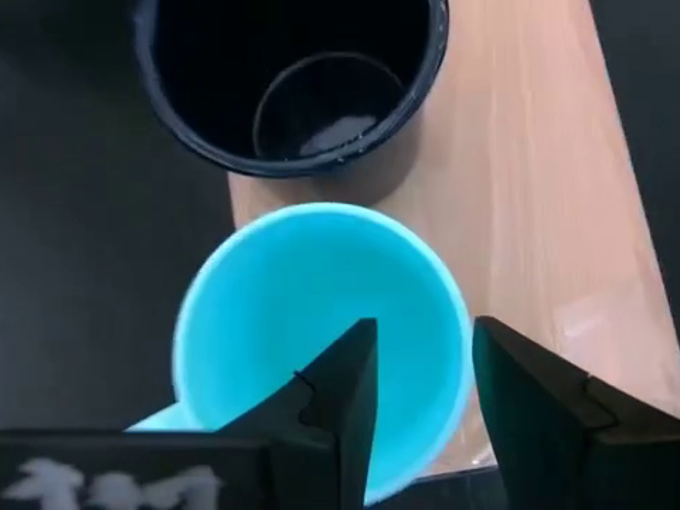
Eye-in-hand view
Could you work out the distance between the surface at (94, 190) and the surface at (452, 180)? About 0.224 m
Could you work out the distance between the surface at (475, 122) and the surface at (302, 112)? About 0.091 m
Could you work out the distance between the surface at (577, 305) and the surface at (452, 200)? About 0.080 m
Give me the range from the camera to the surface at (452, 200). About 0.230 m
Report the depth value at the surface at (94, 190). About 0.303 m
